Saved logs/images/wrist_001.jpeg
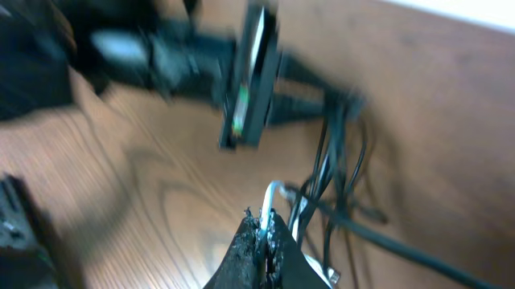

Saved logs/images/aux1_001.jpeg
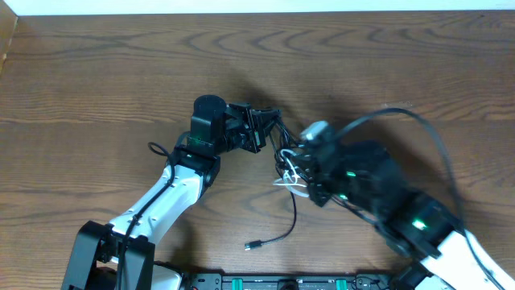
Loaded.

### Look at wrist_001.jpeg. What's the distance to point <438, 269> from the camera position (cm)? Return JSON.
{"estimate_cm": 27.9}

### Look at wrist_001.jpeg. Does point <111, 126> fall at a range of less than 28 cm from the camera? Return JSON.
{"estimate": false}

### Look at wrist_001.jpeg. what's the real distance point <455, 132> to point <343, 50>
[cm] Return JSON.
{"estimate_cm": 22.5}

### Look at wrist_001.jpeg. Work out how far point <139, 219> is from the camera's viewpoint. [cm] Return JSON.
{"estimate_cm": 37.5}

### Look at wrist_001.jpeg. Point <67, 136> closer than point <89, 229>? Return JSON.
{"estimate": false}

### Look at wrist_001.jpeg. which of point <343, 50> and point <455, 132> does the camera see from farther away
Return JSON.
{"estimate": "point <343, 50>"}

